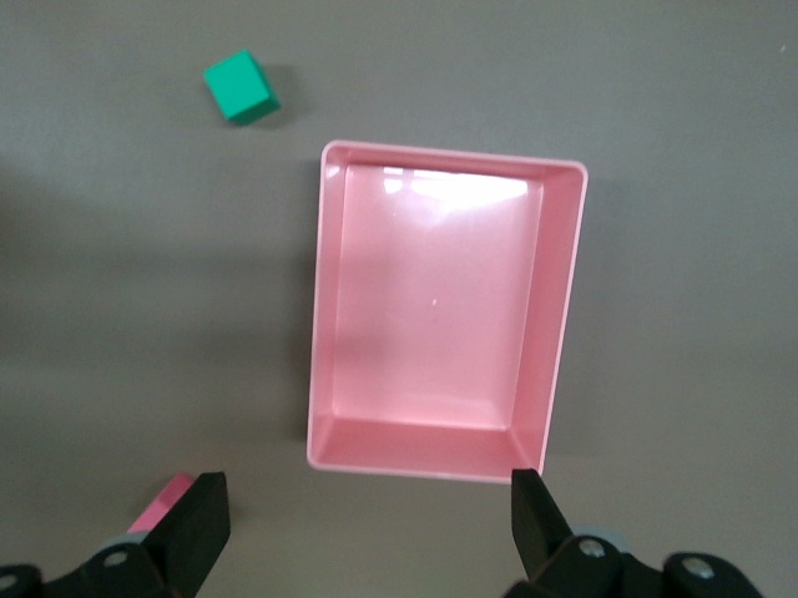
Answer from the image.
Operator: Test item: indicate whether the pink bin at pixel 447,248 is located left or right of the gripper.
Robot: Right.
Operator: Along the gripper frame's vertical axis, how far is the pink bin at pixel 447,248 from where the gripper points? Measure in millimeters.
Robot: 74 millimeters up.
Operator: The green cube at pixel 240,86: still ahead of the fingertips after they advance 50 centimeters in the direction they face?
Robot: No.
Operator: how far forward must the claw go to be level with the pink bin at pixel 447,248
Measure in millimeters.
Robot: 391 millimeters.
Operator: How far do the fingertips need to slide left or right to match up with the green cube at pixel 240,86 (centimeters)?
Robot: 14 centimeters to the left.
